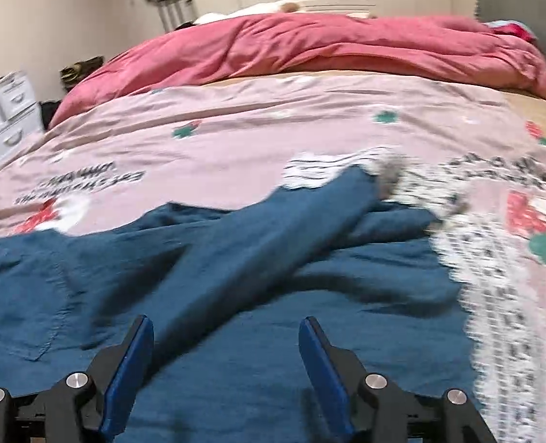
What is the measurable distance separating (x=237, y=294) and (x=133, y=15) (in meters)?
3.70

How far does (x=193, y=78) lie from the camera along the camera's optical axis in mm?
749

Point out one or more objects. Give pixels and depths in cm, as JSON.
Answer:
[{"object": "pink strawberry-print cover", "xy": [228, 135], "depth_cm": 39.8}, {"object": "red duvet", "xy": [325, 46], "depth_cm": 70.8}]

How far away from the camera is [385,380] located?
0.07 metres

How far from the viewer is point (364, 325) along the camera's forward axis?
0.15 meters

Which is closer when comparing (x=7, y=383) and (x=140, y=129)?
(x=7, y=383)

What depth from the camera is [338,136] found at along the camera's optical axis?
0.36 metres

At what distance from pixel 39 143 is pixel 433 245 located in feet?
2.58

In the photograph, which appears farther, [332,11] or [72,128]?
[332,11]

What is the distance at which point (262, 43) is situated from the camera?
29.07 inches

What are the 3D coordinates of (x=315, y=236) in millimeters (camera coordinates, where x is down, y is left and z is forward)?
(10, -28, 196)

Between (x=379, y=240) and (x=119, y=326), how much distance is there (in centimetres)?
19.0

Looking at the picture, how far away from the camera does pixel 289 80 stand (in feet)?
1.78

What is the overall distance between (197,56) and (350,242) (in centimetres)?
78.9

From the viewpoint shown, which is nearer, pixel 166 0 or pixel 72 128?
pixel 72 128

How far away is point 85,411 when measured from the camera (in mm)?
52

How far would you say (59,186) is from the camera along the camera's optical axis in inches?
14.72

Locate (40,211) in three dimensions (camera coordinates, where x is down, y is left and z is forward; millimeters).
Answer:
(-24, 339, 340)
